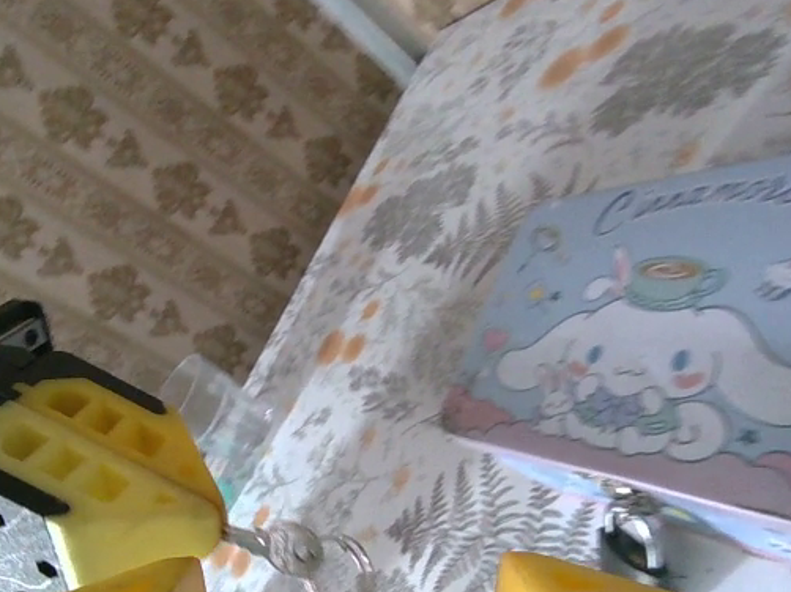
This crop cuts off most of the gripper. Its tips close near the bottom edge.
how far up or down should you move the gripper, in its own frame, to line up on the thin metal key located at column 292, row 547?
Go 3.9 cm down.
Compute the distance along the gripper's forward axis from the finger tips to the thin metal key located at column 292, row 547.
That'd be 5.1 cm.
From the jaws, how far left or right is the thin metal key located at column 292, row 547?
Approximately 1.4 cm to the left.
